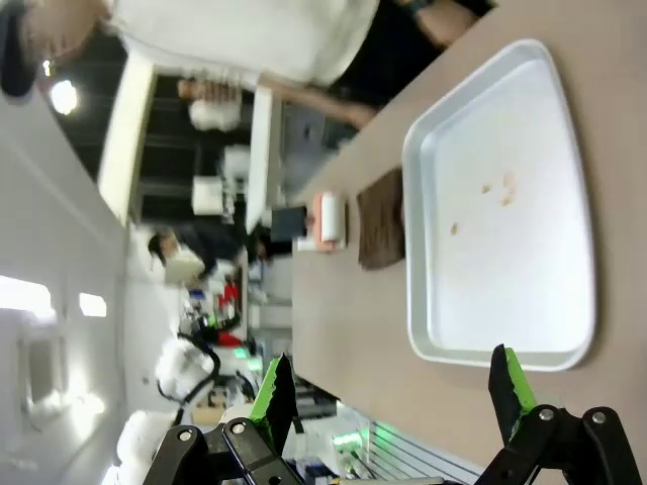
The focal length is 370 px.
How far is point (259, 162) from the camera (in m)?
2.155
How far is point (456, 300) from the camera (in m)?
0.460
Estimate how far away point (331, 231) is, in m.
0.807
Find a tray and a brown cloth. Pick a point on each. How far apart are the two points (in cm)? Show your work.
Tray: at (501, 265), depth ~ 38.7 cm
Brown cloth: at (378, 201), depth ~ 67.0 cm
Difference across the image ~ 14.7 cm
Depth difference = 67.0 - 38.7 = 28.3 cm
Total distance = sqrt(difference across the image**2 + depth difference**2) = sqrt(14.7**2 + 28.3**2) = 31.9 cm
